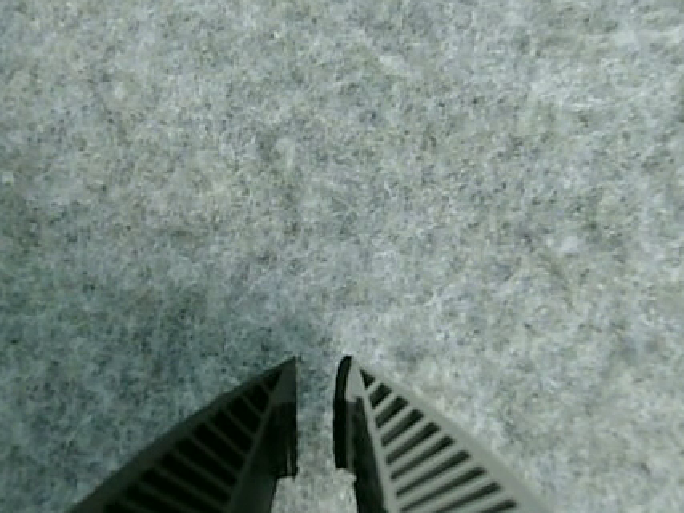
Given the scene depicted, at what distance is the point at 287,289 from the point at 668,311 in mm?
70

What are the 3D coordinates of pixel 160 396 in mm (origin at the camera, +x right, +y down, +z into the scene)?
(-33, 26, 131)

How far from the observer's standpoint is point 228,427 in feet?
0.355

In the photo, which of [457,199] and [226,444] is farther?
[457,199]

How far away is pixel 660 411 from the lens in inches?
5.14

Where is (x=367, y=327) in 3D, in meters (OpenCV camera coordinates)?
(0.005, 0.013, 0.133)

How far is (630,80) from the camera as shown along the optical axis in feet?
0.453

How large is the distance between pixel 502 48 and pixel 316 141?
39 millimetres

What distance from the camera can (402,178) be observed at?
0.136m

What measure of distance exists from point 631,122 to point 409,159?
0.138 ft

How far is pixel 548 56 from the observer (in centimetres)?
13.8

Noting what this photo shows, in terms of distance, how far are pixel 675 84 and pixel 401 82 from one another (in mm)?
51

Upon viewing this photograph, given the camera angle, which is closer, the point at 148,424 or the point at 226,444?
the point at 226,444

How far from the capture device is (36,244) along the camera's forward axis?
13.4 centimetres

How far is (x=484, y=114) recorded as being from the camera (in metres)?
0.137

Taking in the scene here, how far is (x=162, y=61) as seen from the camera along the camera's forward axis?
0.138m

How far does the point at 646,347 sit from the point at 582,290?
0.049 feet

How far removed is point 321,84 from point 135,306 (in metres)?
0.054

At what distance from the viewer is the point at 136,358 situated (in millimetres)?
132

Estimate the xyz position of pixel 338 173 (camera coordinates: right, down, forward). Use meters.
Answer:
(-0.001, -0.015, 0.136)

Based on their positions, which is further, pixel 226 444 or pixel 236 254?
pixel 236 254
